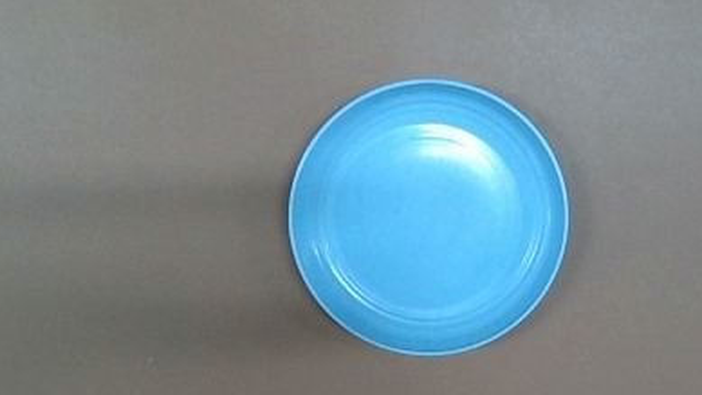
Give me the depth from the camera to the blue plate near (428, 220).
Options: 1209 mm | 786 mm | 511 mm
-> 511 mm
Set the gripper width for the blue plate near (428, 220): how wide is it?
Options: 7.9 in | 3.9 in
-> 7.9 in
